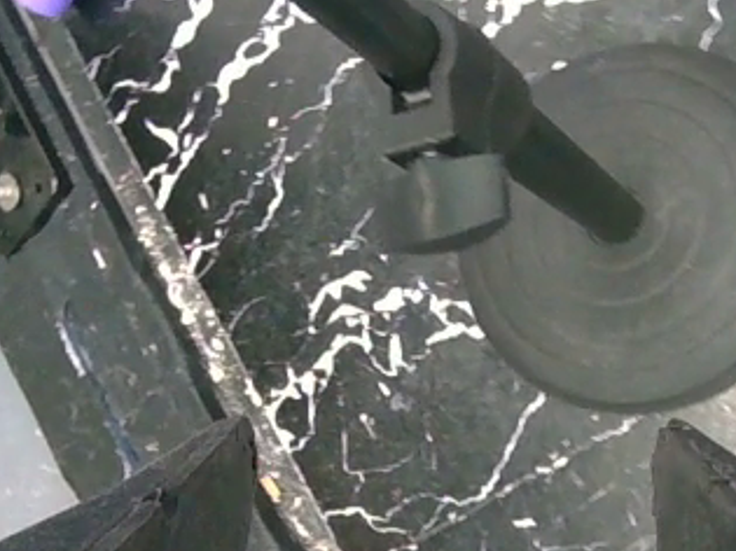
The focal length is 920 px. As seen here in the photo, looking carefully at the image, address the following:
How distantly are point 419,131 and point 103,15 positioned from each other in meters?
0.339

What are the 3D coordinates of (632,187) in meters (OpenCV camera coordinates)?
(0.084, -0.028, 0.286)

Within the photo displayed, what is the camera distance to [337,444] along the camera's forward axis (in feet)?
1.274

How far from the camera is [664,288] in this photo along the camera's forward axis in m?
0.279

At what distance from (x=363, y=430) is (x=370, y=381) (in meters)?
0.022

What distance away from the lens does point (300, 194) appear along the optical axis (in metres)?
0.388

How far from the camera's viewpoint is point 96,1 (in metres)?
0.455

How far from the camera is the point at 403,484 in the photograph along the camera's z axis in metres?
0.369

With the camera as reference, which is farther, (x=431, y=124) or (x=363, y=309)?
(x=363, y=309)

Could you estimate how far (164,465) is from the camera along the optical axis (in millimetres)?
122

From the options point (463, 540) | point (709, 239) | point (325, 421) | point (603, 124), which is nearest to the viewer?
point (709, 239)

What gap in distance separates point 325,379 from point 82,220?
17.4cm

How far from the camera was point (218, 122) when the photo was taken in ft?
1.357

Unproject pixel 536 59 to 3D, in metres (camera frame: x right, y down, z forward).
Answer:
(0.059, -0.075, 0.317)

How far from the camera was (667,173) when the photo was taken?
0.282m

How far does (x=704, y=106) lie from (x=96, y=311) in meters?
0.324

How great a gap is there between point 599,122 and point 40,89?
1.037ft

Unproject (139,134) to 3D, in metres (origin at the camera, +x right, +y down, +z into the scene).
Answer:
(-0.106, -0.066, 0.447)

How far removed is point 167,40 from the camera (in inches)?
16.88

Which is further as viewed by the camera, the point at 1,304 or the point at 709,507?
the point at 1,304

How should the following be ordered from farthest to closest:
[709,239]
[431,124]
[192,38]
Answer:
[192,38]
[709,239]
[431,124]

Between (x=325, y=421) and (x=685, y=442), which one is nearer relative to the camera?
(x=685, y=442)

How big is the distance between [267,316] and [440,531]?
12.0 cm
